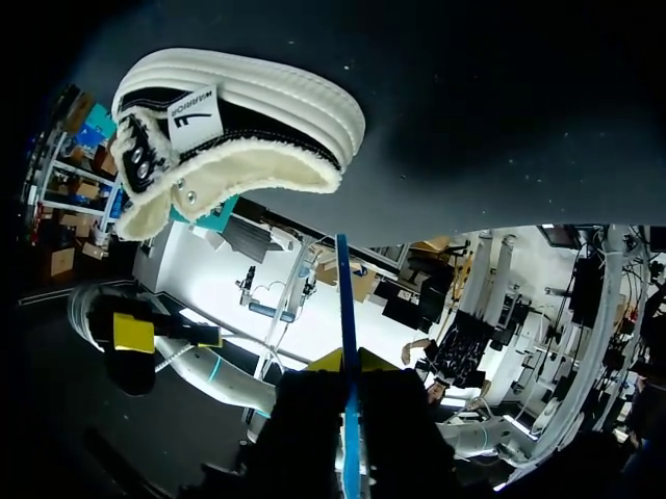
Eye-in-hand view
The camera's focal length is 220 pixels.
(1) Estimate the distance from the camera to pixel 425,188.
Solution: 171 mm
(2) Estimate the distance from the camera to pixel 308,314.
Solution: 3305 mm
(3) Estimate the distance from the camera to the shoe near 234,136.
Solution: 86 mm
(4) Estimate the distance from the camera to pixel 433,248.
Solution: 2073 mm
(5) Estimate the distance from the camera to pixel 362,181.
Solution: 214 mm
(6) Estimate the distance from the camera to pixel 447,130.
Solution: 93 mm
(7) Checking: how far is the shoe near 234,136 from pixel 308,314?
Solution: 3370 mm
